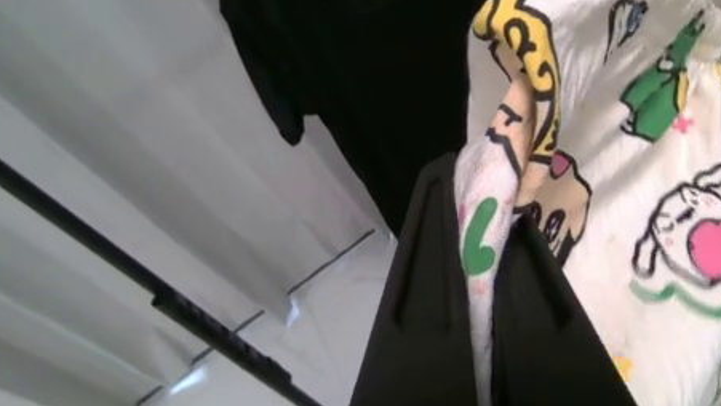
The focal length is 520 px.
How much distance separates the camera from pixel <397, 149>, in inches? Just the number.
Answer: 30.3
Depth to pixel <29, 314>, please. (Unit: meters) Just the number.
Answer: 1.408
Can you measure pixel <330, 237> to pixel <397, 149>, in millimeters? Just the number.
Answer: 908
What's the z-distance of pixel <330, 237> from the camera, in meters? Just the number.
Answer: 1.647
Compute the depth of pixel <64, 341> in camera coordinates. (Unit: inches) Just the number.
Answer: 58.6
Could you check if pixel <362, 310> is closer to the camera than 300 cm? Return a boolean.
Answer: true
